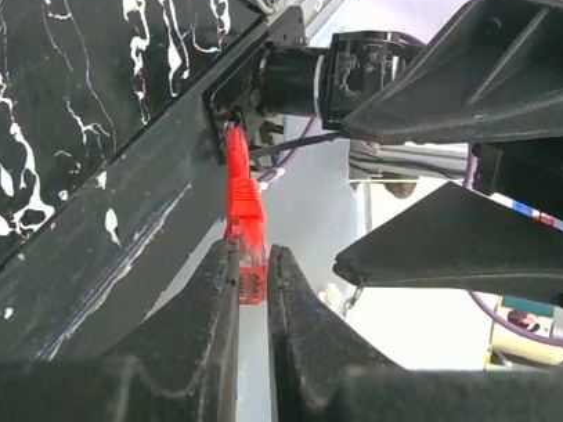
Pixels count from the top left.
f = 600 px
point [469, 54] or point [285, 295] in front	Point [285, 295].
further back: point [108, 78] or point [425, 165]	Point [425, 165].
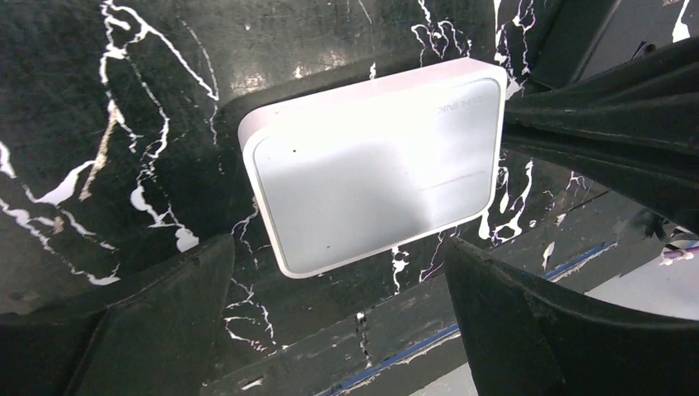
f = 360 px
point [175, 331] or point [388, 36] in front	Point [175, 331].
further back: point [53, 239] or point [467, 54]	Point [467, 54].
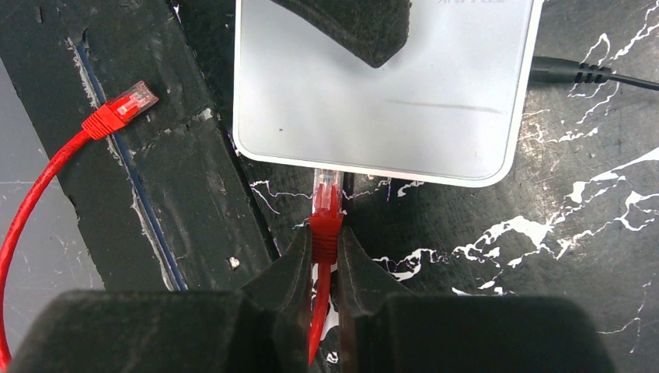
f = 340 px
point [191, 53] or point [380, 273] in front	Point [380, 273].
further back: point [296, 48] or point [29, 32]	Point [29, 32].
